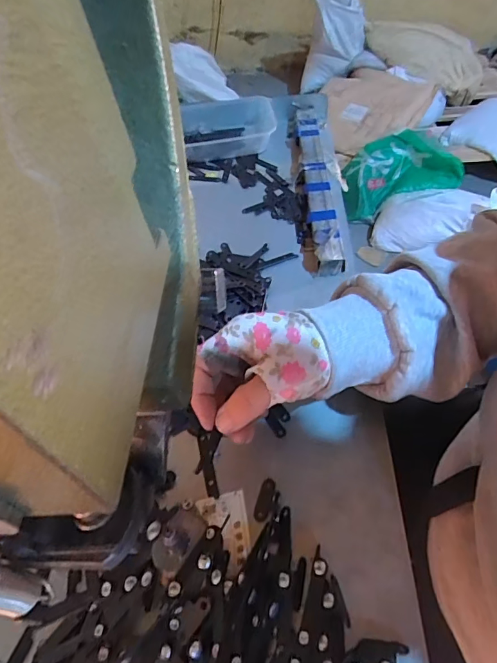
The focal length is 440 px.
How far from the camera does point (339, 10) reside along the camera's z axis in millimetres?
1974

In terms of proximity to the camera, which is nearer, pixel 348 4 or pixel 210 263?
pixel 210 263

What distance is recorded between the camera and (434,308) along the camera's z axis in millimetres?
316

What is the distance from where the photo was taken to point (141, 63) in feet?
0.522

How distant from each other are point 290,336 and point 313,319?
0.021 metres

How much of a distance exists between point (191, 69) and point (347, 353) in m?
1.862

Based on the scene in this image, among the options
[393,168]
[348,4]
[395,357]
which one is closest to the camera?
[395,357]

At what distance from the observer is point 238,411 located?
28.7cm

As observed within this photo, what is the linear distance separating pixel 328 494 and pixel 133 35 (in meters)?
0.307

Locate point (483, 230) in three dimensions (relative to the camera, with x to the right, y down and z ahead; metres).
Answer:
(0.196, -0.084, 0.350)

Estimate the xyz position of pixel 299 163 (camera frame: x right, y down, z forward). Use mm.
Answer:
(67, -221, 562)

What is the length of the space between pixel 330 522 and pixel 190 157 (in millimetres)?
509

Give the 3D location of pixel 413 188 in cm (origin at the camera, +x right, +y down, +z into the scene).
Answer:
(64.3, -55.7, 164.2)

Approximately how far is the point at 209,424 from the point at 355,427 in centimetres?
13.0

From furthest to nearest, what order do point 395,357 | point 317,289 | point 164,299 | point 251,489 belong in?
point 317,289 > point 251,489 > point 395,357 > point 164,299

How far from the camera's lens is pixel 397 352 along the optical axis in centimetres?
30.2

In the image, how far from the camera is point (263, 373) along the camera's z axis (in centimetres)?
28.0

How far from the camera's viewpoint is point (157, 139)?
168 mm

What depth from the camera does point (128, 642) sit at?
0.295 m

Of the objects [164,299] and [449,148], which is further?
[449,148]

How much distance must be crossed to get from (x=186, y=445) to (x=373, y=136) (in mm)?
1828

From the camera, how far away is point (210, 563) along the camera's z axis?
0.300 meters

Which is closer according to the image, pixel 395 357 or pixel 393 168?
pixel 395 357
